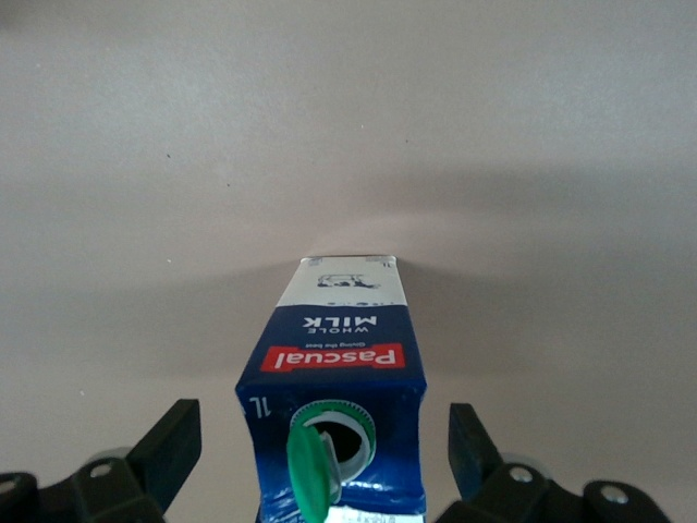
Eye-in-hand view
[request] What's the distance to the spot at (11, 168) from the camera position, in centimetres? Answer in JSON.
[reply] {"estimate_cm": 31.8}
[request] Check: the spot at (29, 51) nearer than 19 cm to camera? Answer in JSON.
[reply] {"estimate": false}
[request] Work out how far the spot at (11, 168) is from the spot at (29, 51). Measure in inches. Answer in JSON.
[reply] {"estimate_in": 3.4}
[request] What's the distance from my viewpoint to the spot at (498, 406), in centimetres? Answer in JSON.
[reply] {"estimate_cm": 37.4}
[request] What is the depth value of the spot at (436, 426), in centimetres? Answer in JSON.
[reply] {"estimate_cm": 38.0}
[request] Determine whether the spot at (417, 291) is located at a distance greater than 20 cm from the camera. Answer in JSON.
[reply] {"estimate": true}
